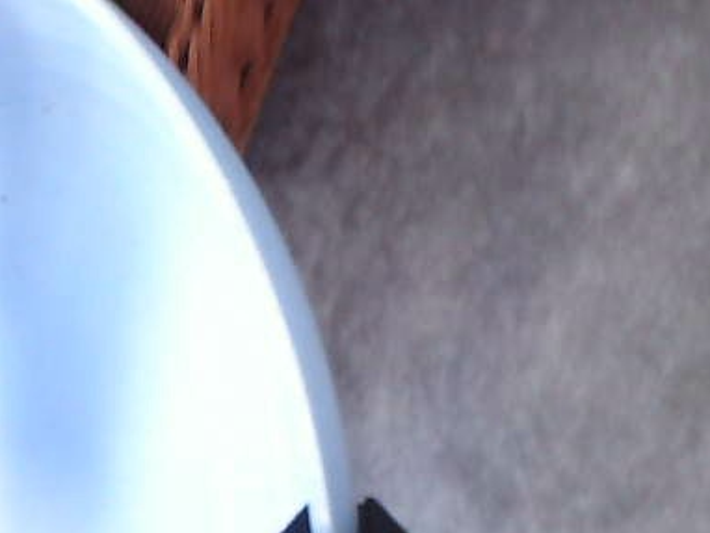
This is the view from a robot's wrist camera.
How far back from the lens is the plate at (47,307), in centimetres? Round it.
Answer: ~17 centimetres.
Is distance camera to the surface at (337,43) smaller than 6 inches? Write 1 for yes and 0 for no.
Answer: 0
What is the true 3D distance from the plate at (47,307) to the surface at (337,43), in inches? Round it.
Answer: ~6 inches.
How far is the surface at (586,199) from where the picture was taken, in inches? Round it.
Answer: ~9 inches.
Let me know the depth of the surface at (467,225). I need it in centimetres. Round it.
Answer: ~24 centimetres.
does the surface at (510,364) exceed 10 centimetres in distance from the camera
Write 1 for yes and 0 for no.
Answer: 1
